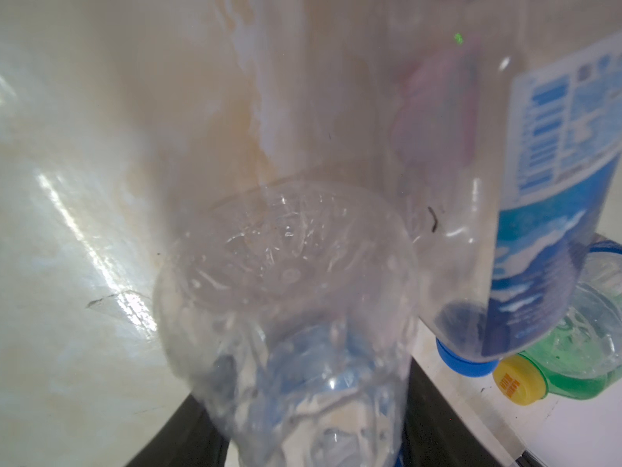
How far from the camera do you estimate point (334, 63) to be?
79 millimetres

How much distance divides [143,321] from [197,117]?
0.071 metres

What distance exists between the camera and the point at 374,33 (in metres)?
0.080

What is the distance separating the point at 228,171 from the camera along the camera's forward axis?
8.2 cm

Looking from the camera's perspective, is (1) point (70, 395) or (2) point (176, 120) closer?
(2) point (176, 120)

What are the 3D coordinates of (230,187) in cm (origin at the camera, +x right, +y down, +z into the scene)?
(-2.6, -1.4, 8.5)

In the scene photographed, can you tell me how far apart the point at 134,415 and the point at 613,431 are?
828 mm

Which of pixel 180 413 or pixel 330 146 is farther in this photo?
pixel 330 146

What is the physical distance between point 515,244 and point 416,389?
4.5cm

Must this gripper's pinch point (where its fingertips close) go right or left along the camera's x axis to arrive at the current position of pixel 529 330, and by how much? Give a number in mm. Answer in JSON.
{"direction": "right", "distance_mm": 75}

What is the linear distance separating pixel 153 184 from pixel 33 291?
0.152 feet

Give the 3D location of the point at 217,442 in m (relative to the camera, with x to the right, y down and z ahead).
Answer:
(-0.026, 0.055, 0.076)

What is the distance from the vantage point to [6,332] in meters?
0.080

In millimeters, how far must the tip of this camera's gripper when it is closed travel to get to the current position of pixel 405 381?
34

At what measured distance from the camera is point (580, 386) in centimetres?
20.8

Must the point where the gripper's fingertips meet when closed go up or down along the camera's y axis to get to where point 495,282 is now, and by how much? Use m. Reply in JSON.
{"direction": "up", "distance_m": 0.034}

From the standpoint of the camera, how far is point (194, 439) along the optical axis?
0.209 ft

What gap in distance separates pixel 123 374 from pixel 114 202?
0.068 meters

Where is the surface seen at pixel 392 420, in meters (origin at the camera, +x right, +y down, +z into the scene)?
(0.022, 0.046, 0.071)

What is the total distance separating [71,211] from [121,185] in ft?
0.047

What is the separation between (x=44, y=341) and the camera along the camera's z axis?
85mm

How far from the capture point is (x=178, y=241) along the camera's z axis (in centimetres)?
8.7

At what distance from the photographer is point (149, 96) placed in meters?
0.066

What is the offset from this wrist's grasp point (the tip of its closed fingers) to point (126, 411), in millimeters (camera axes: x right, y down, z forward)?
(-77, 23, 17)

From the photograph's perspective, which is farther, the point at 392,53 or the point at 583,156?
the point at 392,53
